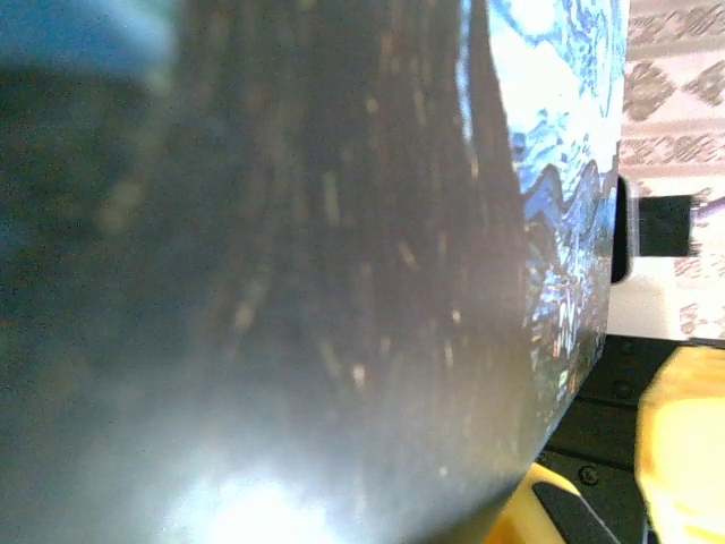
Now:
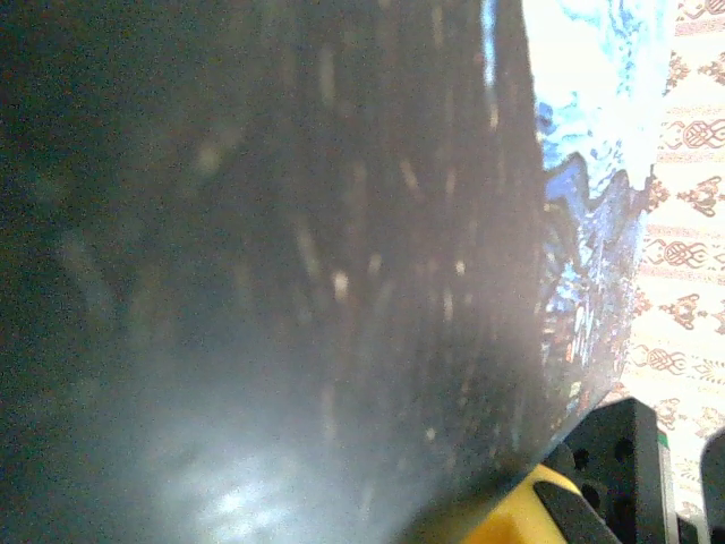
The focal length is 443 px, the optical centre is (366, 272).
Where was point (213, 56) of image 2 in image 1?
moved
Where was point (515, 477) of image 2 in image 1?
on the gripper
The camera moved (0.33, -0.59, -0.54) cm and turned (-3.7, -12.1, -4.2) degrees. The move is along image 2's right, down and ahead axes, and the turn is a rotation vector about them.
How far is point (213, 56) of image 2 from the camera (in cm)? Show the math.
Match in image 1: it moved, so can't triangulate
Estimated depth ≈ 3.2 cm
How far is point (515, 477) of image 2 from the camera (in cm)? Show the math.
Match in image 1: it moves with the camera, so can't triangulate
Estimated depth ≈ 6.4 cm
